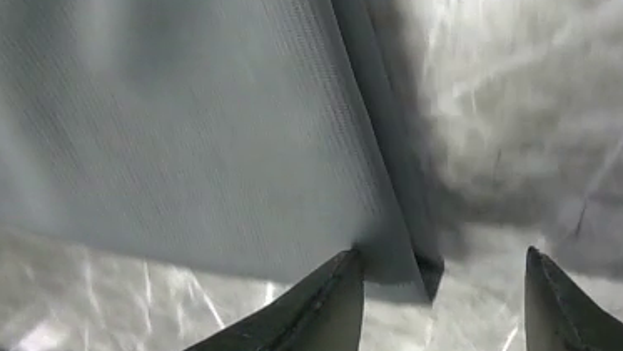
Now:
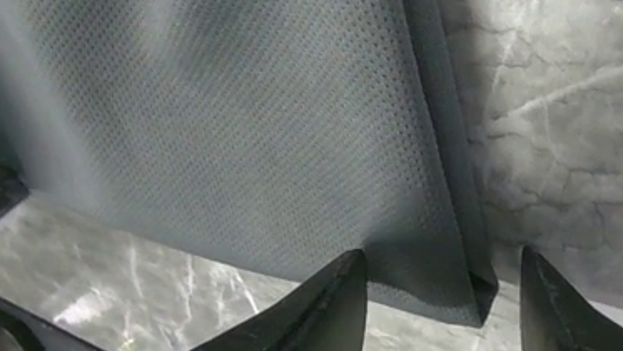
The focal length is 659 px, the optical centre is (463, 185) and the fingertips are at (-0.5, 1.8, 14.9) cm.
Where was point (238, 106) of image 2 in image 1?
[182, 112]
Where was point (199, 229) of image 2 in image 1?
[152, 236]
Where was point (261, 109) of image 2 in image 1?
[205, 114]
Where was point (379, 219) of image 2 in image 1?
[326, 212]
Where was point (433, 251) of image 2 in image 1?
[380, 238]
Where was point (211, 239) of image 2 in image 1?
[164, 244]
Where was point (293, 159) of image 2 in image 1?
[238, 160]
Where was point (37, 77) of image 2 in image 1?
out of view
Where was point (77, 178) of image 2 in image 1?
[25, 195]
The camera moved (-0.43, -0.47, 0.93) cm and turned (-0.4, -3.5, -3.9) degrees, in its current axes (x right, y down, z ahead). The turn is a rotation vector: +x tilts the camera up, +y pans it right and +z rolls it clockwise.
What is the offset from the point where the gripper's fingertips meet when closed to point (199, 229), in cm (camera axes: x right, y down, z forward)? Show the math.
Match in image 1: (152, 236)
Lens distortion: small
Corrected for the turn = (152, 236) rotated by (0.4, 3.5, 3.9) degrees = (197, 211)
Disparity in y = 211 − 229 = -18 px
Pixels from centre = 211 − 185 = 26 px
Depth = (focal length × move down − pixels from centre × move ahead) ÷ disparity = (659 × (-0.47) − 26 × 0.93) ÷ (-18) = (-309.73 − 24.18) ÷ (-18) = -333.91 ÷ (-18) = 18.6 cm
Right of the camera = (x − centre x) × depth ÷ focal length = (199 − 463) × 18.6 ÷ 659 = -7.5 cm
Down from the camera = (y − centre y) × depth ÷ focal length = (229 − 185) × 18.6 ÷ 659 = 1.2 cm
From the fingertips = (right, down, depth) − fingertips = (-7.5, 1.2, 18.6) − (-0.5, 1.8, 14.9) = (-7.0, -0.6, 3.7) cm
Between the fingers? no
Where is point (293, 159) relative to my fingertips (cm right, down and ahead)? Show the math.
Match in image 1: (238, 160)
Lens distortion: small
Corrected for the turn = (238, 160) rotated by (0.4, 3.5, 3.9) degrees = (284, 142)
Disparity in y = 142 − 159 = -17 px
Pixels from centre = 142 − 185 = -43 px
Depth = (focal length × move down − pixels from centre × move ahead) ÷ disparity = (659 × (-0.47) − (-43) × 0.93) ÷ (-17) = (-309.73 − (-39.99)) ÷ (-17) = -269.74 ÷ (-17) = 15.9 cm
Right of the camera = (x − centre x) × depth ÷ focal length = (293 − 463) × 15.9 ÷ 659 = -4.1 cm
Down from the camera = (y − centre y) × depth ÷ focal length = (159 − 185) × 15.9 ÷ 659 = -0.6 cm
From the fingertips = (right, down, depth) − fingertips = (-4.1, -0.6, 15.9) − (-0.5, 1.8, 14.9) = (-3.6, -2.4, 1.0) cm
Between the fingers? no
